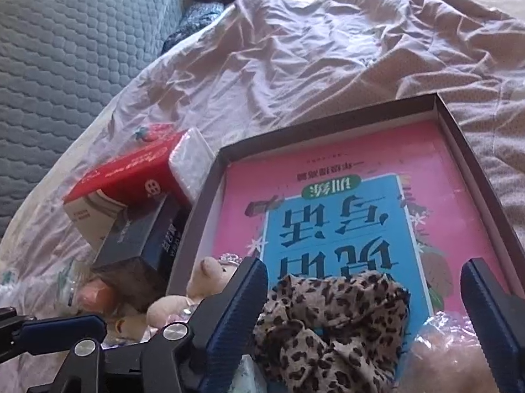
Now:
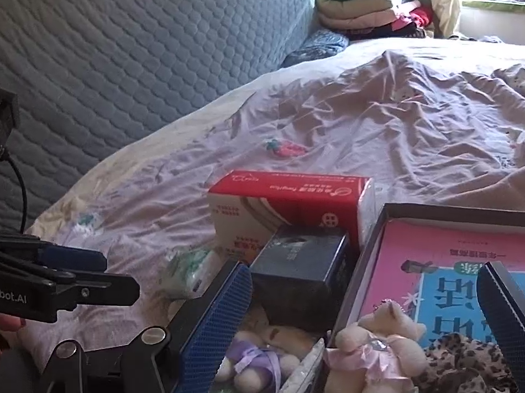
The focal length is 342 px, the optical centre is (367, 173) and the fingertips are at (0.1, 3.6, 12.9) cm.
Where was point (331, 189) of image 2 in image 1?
[151, 155]
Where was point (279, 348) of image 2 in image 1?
[129, 339]
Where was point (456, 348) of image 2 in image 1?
[293, 293]
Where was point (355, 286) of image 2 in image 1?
[187, 250]
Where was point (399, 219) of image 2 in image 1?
[241, 161]
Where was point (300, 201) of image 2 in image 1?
[125, 179]
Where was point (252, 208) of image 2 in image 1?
[96, 204]
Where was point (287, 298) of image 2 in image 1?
[132, 284]
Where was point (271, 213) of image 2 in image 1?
[109, 202]
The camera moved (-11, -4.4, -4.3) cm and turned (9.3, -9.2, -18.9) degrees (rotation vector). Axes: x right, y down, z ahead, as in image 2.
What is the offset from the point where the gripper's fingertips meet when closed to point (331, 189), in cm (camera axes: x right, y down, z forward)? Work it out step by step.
Match in image 1: (151, 155)
Lens distortion: too large to triangulate
Depth by eye ≈ 34.6 cm
Right of the camera = (x − centre x) × depth ÷ focal length = (331 − 367) × 34.6 ÷ 342 = -3.6 cm
Down from the camera = (y − centre y) × depth ÷ focal length = (189 − 173) × 34.6 ÷ 342 = 1.6 cm
Offset = (right, down, depth) − fingertips = (-3.6, 1.6, 34.6) − (0.1, 3.6, 12.9) = (-3.7, -2.0, 21.7) cm
Is that point where the fingertips would close? no
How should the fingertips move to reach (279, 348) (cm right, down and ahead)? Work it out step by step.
Match in image 1: (129, 339)
Lens distortion: too large to triangulate
Depth by eye ≈ 23.6 cm
Right of the camera ≈ -6.8 cm
Down from the camera ≈ 13.7 cm
Offset = (right, down, depth) − fingertips = (-6.8, 13.7, 23.6) − (0.1, 3.6, 12.9) = (-6.9, 10.1, 10.7) cm
Is that point where the fingertips would close? no
